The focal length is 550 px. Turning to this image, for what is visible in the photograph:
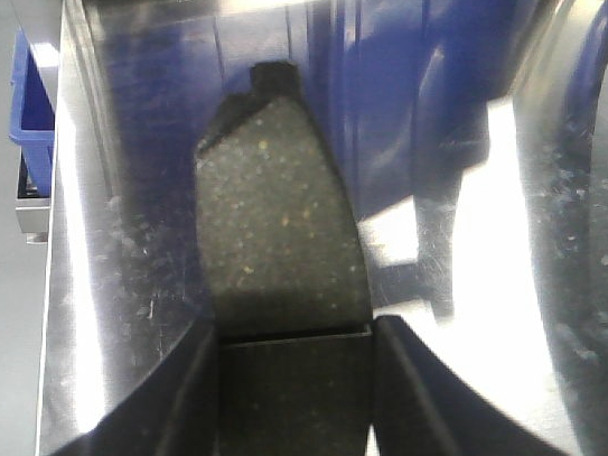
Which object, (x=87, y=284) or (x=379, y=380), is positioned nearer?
(x=379, y=380)

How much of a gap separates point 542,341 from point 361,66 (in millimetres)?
287

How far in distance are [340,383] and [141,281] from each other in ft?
0.903

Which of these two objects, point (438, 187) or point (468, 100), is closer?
point (438, 187)

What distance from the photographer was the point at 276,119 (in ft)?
0.353

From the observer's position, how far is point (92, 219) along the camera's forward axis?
15.33 inches

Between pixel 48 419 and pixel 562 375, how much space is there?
0.998 feet

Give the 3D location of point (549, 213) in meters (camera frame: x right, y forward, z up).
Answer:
(0.186, 0.424, 0.011)

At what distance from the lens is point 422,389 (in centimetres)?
8.6

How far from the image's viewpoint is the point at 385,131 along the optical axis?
0.464m

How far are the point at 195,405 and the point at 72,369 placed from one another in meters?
0.273

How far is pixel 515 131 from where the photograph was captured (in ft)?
1.557

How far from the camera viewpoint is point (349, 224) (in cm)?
11.1

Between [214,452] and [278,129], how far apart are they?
0.067m

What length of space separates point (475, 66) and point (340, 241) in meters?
0.468

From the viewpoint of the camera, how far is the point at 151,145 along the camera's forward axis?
0.432 metres

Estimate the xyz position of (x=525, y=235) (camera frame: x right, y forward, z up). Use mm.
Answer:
(162, 409, -6)

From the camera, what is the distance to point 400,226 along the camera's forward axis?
40.5 cm

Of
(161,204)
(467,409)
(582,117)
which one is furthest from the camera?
(582,117)

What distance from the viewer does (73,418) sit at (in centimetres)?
31.5

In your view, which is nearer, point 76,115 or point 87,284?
point 87,284

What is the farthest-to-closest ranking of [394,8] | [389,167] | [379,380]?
1. [394,8]
2. [389,167]
3. [379,380]

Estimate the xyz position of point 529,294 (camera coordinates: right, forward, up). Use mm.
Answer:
(152, 379, -45)
